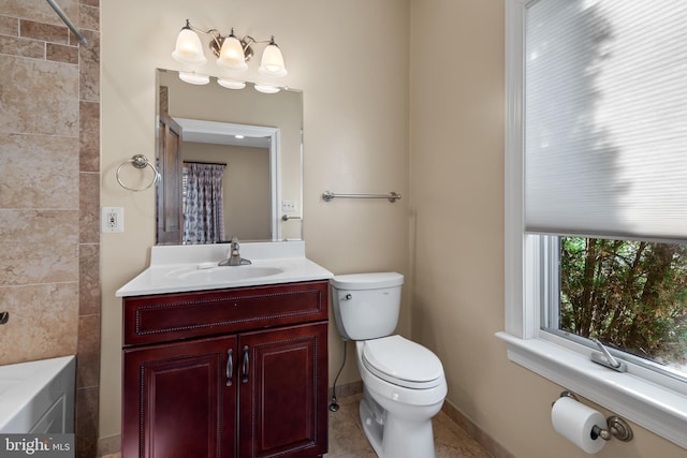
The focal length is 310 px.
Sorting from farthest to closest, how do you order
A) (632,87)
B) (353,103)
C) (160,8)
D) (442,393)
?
(353,103)
(160,8)
(442,393)
(632,87)

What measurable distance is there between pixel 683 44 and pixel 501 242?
845 mm

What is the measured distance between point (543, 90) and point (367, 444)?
180cm

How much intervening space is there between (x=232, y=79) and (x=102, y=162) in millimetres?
757

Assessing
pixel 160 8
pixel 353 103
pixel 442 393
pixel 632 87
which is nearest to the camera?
pixel 632 87

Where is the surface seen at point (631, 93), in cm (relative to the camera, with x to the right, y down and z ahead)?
(90, -42, 98)

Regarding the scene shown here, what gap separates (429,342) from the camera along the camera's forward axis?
1.98 m

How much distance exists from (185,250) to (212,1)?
4.29ft

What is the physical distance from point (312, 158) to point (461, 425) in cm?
170

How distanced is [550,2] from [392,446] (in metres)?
1.96

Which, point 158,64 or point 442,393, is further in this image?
point 158,64

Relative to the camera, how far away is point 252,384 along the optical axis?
49.4 inches

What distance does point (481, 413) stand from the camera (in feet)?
5.15

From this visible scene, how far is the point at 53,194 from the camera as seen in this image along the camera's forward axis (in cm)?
142

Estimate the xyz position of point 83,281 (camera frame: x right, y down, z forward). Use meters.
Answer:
(-1.21, 0.24, 1.47)

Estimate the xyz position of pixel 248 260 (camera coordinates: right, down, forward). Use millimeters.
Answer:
(-518, 170, 1719)

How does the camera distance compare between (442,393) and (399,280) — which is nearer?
(442,393)

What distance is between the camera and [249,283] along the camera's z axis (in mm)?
1232

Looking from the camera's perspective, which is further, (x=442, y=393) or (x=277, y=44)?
(x=277, y=44)

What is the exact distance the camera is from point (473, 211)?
5.29ft

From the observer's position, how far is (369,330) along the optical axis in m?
1.75

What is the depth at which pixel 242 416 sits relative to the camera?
1.24 m

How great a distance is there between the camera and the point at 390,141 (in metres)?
2.09
